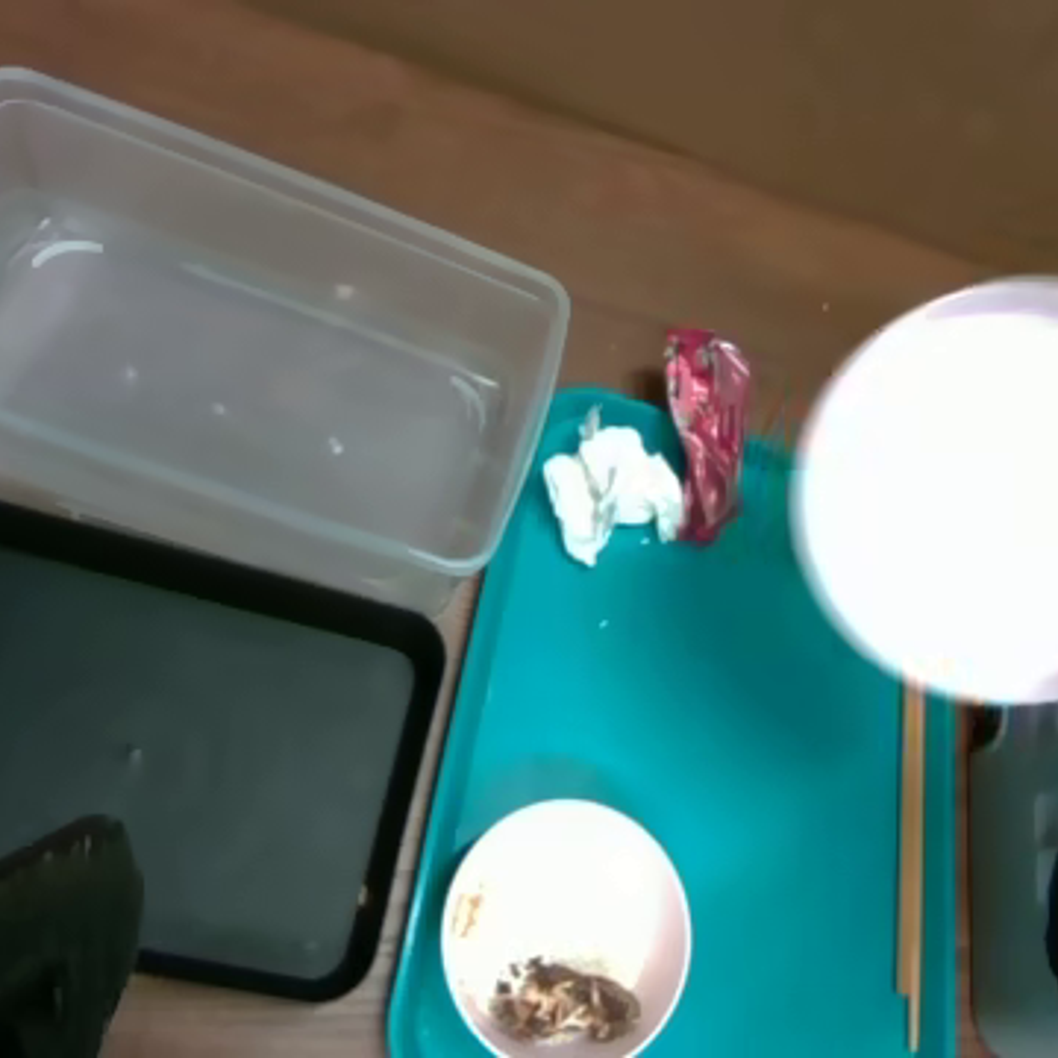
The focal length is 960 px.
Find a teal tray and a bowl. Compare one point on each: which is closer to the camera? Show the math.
Teal tray: pixel (671, 695), depth ≈ 55.6 cm
Bowl: pixel (568, 897), depth ≈ 48.0 cm
Depths: 48.0 < 55.6
Closer: bowl
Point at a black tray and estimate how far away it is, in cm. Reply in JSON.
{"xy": [51, 671], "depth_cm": 45.9}
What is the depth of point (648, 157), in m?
0.727
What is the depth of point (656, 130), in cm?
72.2
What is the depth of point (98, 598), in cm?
47.9
